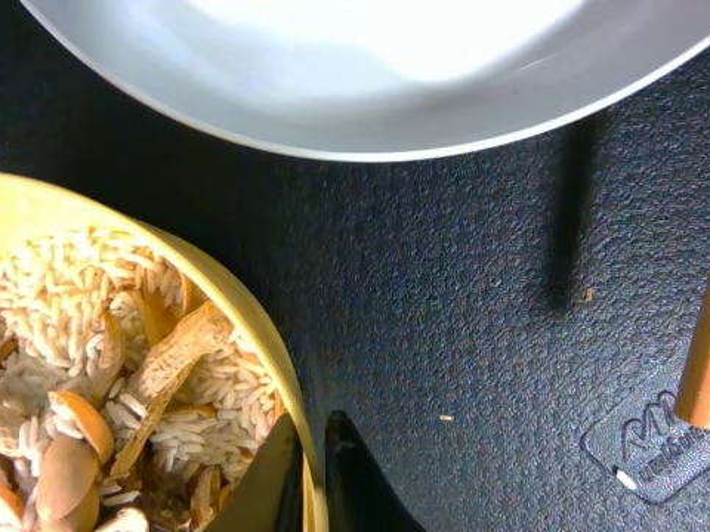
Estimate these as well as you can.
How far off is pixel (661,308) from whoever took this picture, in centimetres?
11.9
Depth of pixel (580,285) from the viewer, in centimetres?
11.9
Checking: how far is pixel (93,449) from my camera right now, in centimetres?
10.5
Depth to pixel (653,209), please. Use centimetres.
11.5
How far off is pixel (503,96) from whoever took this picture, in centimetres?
10.6
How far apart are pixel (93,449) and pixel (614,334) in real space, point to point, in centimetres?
12.6
